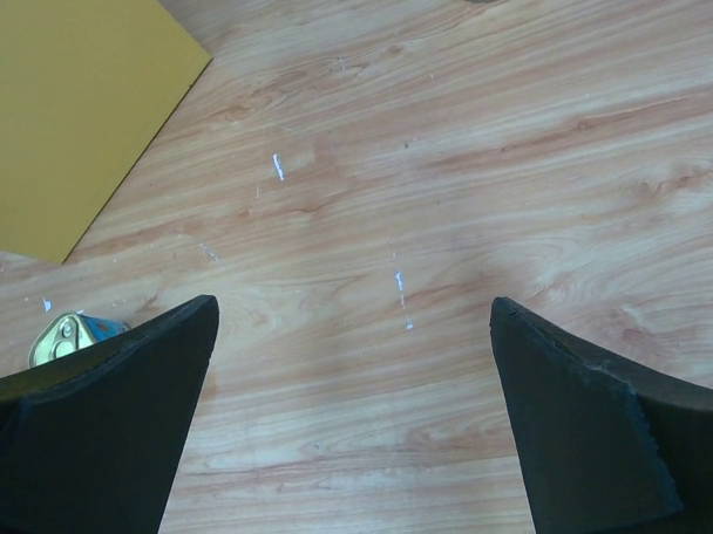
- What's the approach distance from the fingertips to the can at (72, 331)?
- roughly 8.8 centimeters
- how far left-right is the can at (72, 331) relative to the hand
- 21.5 centimeters left
